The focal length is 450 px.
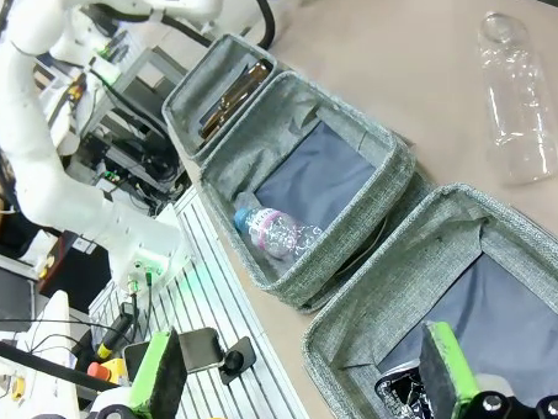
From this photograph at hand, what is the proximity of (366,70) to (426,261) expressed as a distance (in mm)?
370

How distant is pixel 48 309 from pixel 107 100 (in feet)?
4.251

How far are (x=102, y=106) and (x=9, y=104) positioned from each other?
159.9cm

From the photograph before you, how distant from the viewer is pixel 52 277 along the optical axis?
7.219ft

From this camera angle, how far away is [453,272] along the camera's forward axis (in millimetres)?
419

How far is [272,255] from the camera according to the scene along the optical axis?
603 mm

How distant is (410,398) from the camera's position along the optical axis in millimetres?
351

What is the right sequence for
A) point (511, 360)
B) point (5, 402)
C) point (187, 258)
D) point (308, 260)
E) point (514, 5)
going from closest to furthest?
point (511, 360)
point (308, 260)
point (514, 5)
point (187, 258)
point (5, 402)

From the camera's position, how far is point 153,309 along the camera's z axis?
992 millimetres

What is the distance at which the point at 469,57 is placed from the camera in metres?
0.553

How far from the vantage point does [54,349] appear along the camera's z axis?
1047 mm

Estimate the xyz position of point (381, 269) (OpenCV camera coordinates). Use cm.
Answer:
(9.8, 5.7, 42.0)

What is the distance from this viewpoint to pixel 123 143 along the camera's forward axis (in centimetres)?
249.6

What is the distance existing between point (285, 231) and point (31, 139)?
0.522 m

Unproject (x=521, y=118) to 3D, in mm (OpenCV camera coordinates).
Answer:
(281, -107, 459)

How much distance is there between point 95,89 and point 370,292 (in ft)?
7.301

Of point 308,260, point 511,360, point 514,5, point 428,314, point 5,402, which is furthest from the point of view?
point 5,402

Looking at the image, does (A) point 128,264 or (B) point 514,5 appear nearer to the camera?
(B) point 514,5

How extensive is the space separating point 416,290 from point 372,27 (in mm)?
497

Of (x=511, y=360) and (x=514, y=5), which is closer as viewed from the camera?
(x=511, y=360)

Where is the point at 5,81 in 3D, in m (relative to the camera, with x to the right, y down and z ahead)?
(-0.496, -0.233, 0.681)

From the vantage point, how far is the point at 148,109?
248.2 centimetres

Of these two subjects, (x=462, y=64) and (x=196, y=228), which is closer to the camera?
(x=462, y=64)
